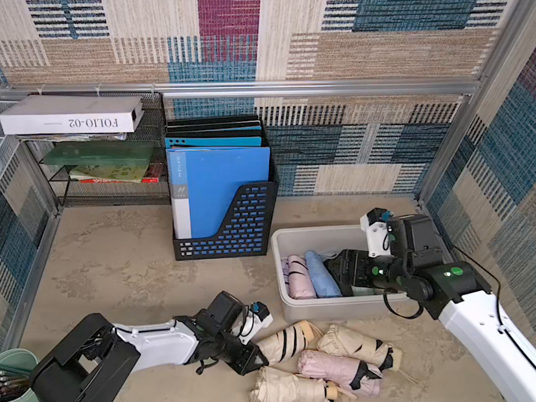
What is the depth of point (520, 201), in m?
0.87
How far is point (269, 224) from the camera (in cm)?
100.0
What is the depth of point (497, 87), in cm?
92.9
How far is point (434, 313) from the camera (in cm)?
54.1
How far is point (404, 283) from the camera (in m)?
0.59
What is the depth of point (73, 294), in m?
1.02
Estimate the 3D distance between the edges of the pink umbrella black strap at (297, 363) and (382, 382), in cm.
18.5
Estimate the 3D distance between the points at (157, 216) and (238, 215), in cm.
33.5
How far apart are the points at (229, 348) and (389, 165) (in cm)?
78.3
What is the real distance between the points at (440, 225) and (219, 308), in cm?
83.2
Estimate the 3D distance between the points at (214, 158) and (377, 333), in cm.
58.0
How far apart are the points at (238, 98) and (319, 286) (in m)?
0.52
